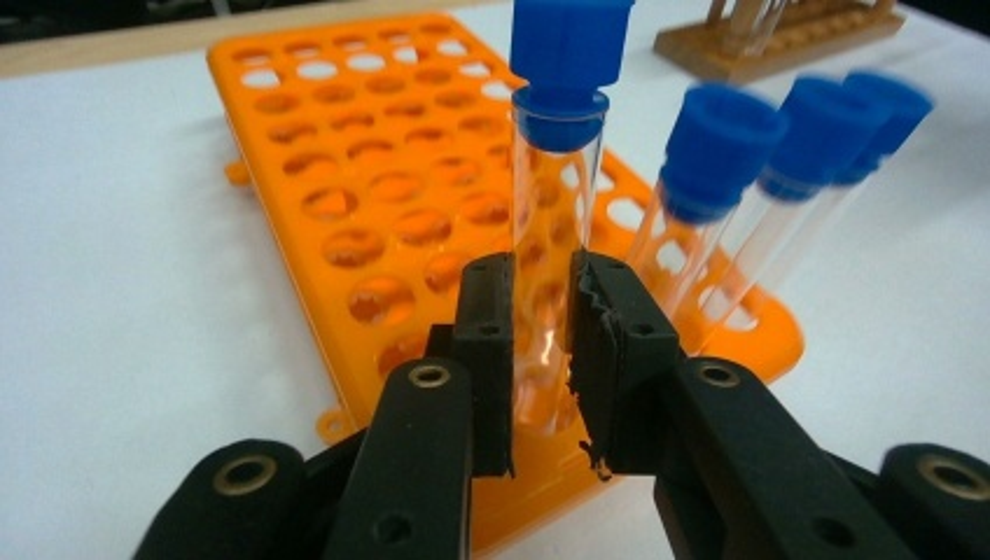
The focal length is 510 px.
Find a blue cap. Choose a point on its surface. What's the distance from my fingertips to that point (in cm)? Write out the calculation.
Where the fingertips would meet: pixel (538, 314), depth ≈ 11.4 cm
Blue cap: pixel (729, 127), depth ≈ 7.6 cm
Ahead = object depth - fingertip depth = 7.6 - 11.4 = -3.8 cm
Right of the fingertips ≈ 2.6 cm
Down from the fingertips ≈ -3.1 cm
Straight-line distance = √(ahead² + right² + down²) = √((-3.8)² + 2.6² + (-3.1)²) = 5.6 cm
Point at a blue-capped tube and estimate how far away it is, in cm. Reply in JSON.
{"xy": [568, 33], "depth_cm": 6.0}
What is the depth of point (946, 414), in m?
0.187
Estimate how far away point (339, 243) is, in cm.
15.4
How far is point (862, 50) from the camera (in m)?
0.413
